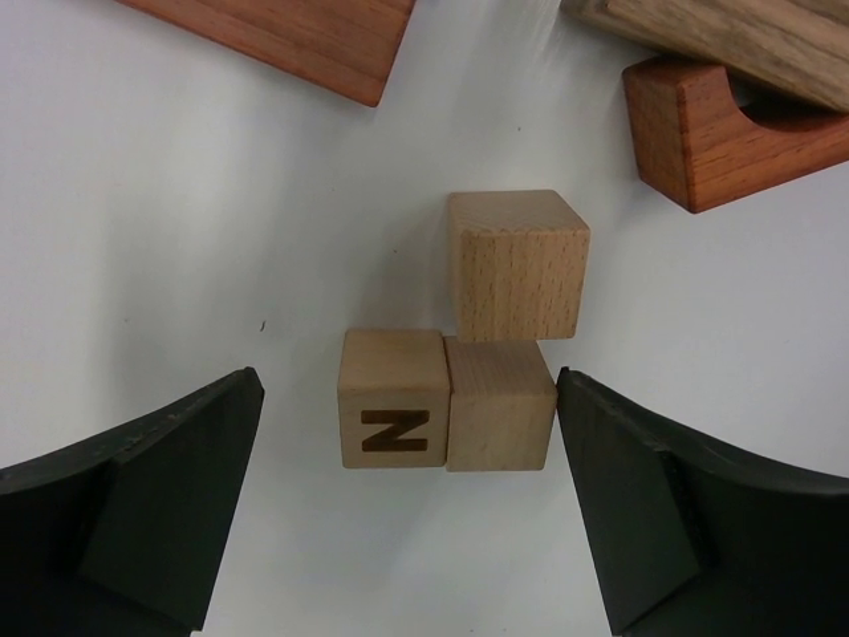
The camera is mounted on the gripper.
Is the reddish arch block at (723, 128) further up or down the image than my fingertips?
up
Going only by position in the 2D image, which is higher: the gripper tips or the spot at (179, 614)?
the gripper tips
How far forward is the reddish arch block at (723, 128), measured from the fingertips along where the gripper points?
1.6 centimeters
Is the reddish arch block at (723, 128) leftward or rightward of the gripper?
right
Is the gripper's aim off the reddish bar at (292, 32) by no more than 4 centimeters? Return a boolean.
false
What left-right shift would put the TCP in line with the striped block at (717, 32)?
right: 6.1 centimeters
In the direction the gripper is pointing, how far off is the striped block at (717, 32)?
2.1 centimeters
